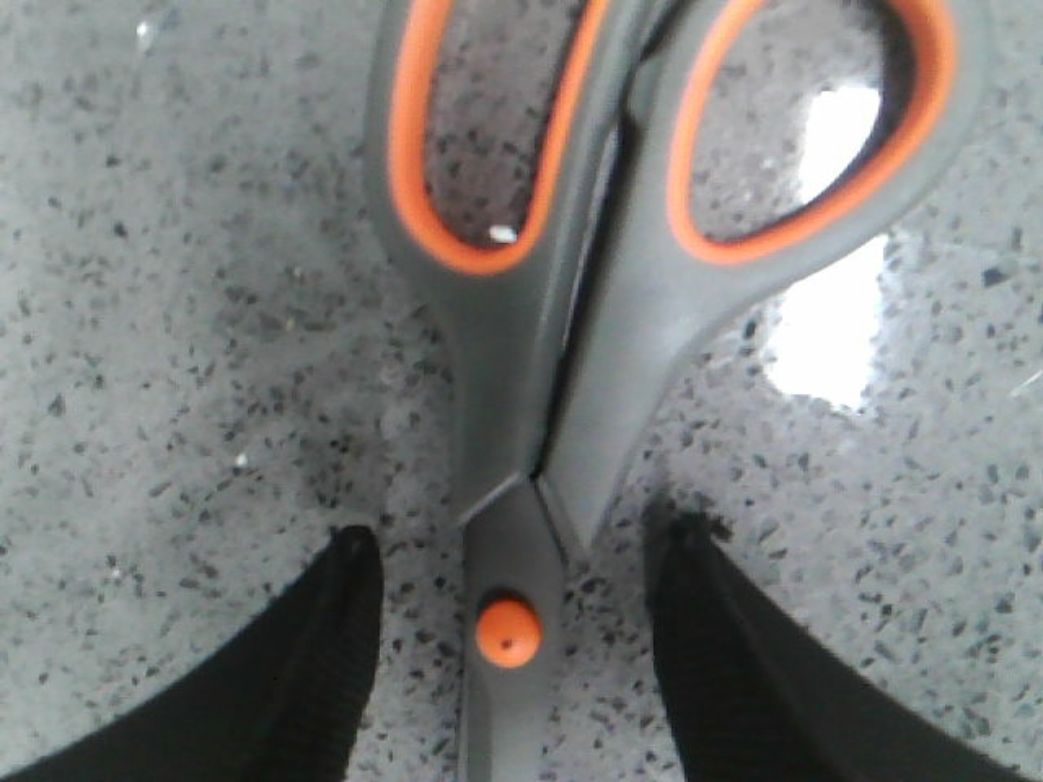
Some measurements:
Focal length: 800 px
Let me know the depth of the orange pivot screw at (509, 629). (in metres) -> 0.124
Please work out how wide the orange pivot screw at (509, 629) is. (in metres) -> 0.010
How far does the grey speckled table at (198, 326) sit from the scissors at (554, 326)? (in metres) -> 0.059
